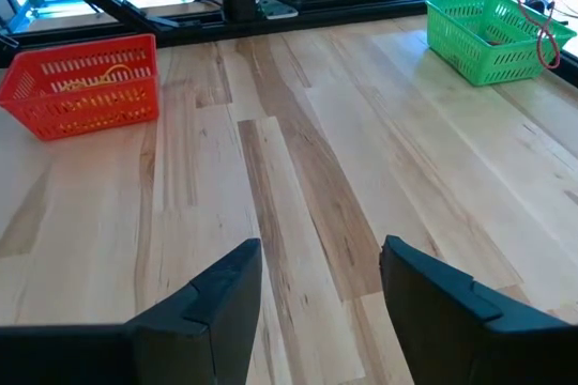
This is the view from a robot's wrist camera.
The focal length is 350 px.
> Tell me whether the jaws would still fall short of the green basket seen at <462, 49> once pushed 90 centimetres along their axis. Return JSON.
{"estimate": false}
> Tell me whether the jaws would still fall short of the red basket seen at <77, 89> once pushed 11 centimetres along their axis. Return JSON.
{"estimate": true}
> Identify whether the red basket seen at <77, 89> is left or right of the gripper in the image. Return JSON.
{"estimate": "left"}
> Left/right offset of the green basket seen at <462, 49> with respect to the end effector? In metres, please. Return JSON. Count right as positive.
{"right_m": 0.198}
